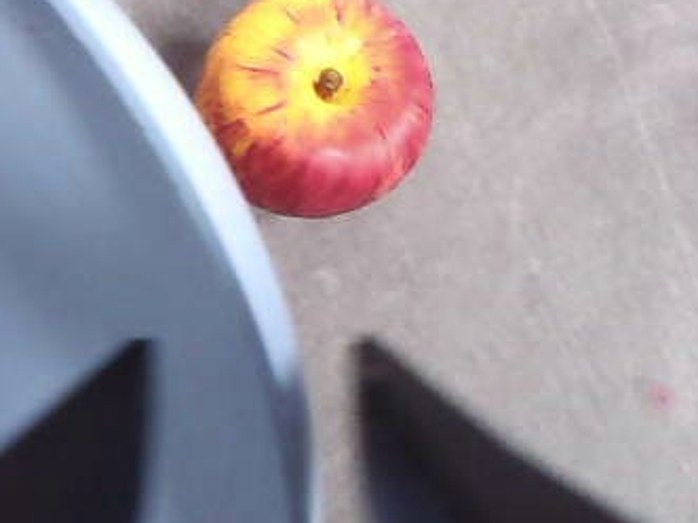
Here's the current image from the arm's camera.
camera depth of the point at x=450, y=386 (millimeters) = 348
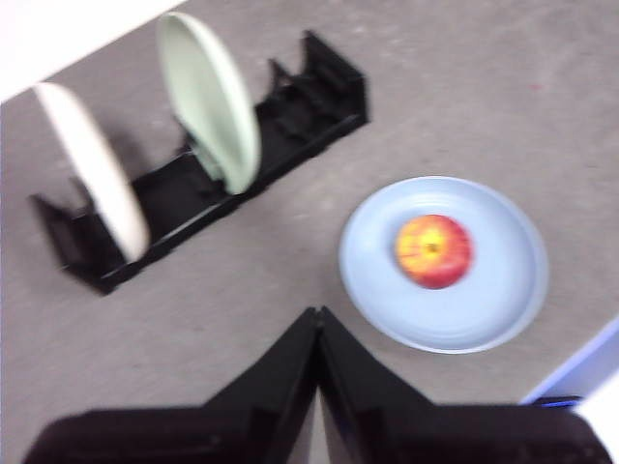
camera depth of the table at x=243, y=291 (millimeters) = 495
